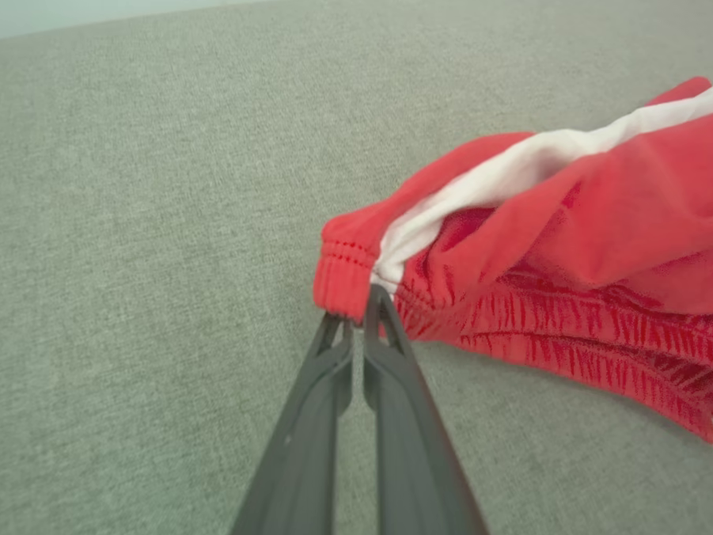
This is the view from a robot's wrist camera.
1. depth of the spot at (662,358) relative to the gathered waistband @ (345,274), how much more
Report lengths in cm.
approx. 5.2 centimeters
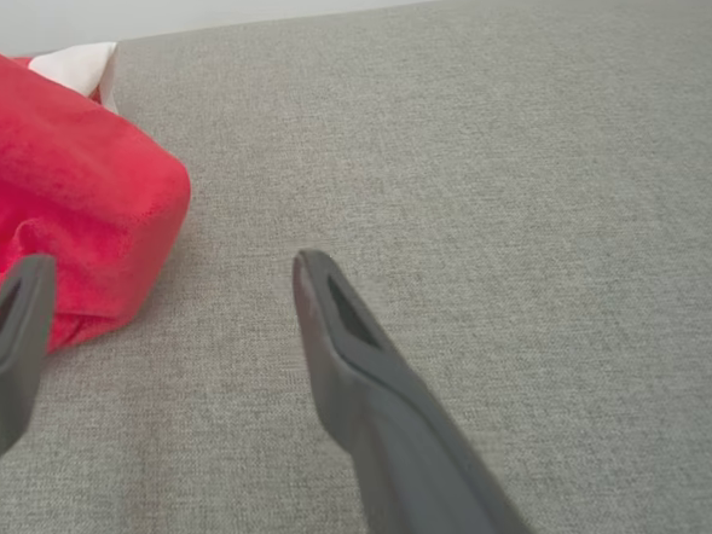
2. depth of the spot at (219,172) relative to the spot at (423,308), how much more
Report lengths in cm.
approx. 4.6 centimeters
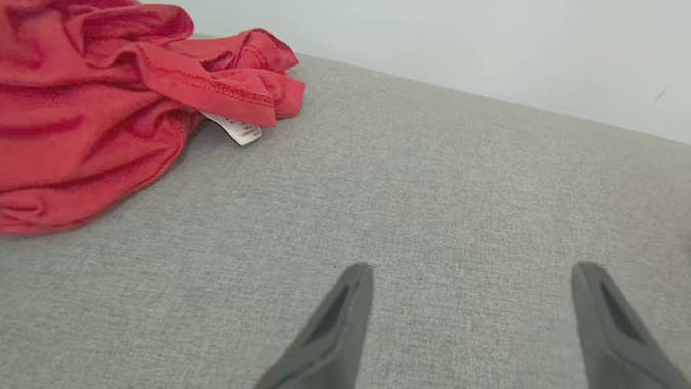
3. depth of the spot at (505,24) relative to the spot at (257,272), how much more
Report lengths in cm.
approx. 34.6 centimeters
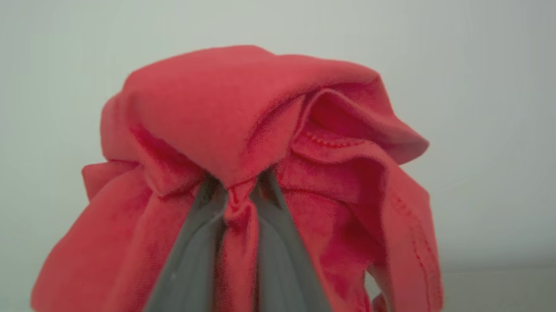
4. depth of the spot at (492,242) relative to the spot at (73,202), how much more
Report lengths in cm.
approx. 17.8 centimeters
